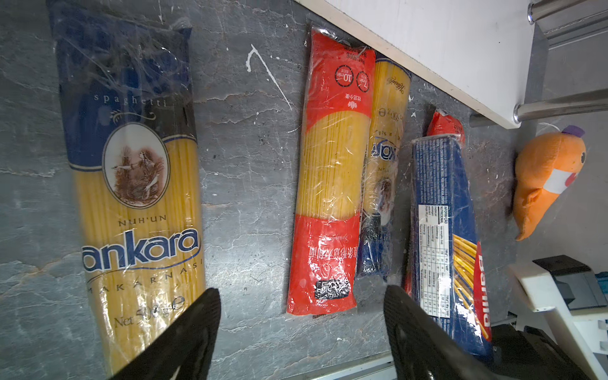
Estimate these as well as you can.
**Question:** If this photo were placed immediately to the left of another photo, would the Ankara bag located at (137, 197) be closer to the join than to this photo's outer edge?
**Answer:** no

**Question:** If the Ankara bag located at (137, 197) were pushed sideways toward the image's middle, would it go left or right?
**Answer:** right

